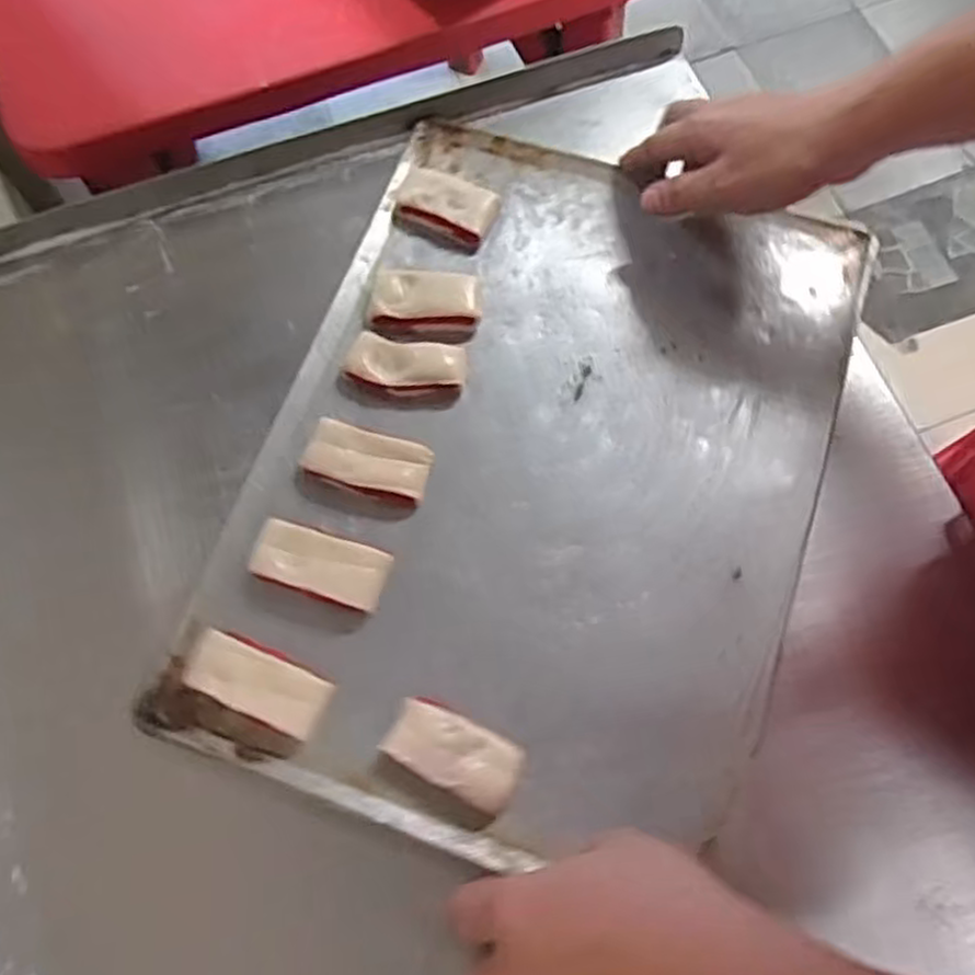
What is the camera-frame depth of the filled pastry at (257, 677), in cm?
44.2
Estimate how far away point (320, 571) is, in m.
0.45
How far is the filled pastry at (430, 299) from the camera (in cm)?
52.4
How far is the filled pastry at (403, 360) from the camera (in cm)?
50.5
